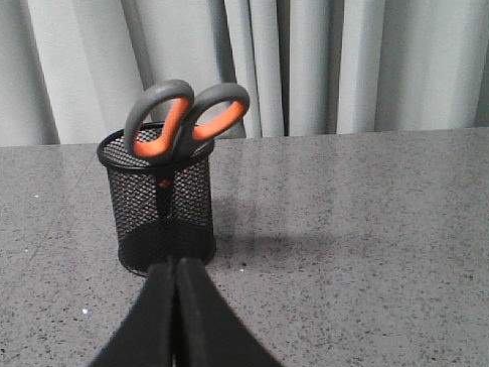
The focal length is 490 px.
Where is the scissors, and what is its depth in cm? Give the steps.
Position in the image: (180, 136)
Endpoints: (129, 151), (222, 83)
Apparent span = sqrt((222 - 129)^2 + (151 - 83)^2) = 115 px
Actual span: about 7.2 cm
Depth = focal length * actual span / apparent span = 490 * 7.2 / 115 = 30.7 cm
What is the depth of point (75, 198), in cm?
50.5
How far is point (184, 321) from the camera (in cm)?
8.7
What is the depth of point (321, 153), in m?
0.546
